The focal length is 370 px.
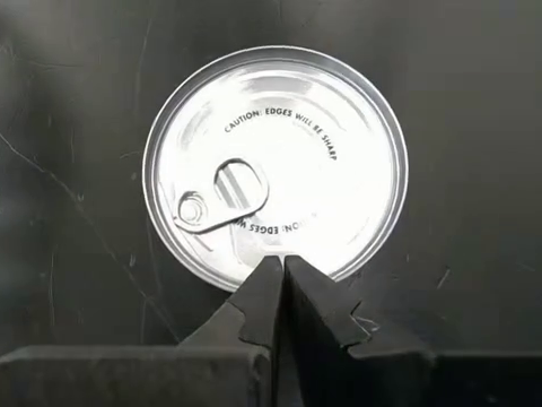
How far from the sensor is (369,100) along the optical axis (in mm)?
118

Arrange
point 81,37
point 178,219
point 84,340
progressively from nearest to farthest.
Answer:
1. point 178,219
2. point 84,340
3. point 81,37

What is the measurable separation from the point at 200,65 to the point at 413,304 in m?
0.13

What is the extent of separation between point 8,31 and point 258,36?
12.2 cm

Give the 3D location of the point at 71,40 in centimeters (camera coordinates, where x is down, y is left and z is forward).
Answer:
(-7.7, 9.4, 16.6)

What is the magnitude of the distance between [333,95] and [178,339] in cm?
10.3

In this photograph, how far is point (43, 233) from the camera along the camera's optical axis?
0.14 m

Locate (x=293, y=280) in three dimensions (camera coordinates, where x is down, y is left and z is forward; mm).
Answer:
(19, -5, 88)

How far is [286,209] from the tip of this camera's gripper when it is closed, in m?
0.02

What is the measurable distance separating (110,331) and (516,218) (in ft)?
0.53

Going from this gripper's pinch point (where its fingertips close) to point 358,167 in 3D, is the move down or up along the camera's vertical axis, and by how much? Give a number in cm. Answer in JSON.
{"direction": "up", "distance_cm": 3.1}

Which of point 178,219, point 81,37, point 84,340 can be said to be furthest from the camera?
point 81,37

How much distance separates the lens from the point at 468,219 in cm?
14.3

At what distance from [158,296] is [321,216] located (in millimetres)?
72

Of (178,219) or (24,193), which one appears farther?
(24,193)

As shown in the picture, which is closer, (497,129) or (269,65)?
(269,65)

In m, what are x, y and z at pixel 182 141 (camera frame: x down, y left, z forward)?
(-0.020, 0.029, 0.116)

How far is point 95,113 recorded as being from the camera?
6.18 inches

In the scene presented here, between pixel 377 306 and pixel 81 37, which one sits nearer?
pixel 377 306

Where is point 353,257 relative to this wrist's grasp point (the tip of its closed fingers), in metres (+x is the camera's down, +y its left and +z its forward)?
(-0.004, -0.021, 0.002)

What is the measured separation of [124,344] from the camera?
13.5 cm

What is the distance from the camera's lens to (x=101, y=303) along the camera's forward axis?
0.453 feet

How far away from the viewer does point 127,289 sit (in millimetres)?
139

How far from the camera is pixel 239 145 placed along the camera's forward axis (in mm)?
117

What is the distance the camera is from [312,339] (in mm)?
74

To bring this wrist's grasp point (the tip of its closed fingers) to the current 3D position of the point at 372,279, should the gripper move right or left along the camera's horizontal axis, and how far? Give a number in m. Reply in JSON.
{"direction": "right", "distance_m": 0.034}
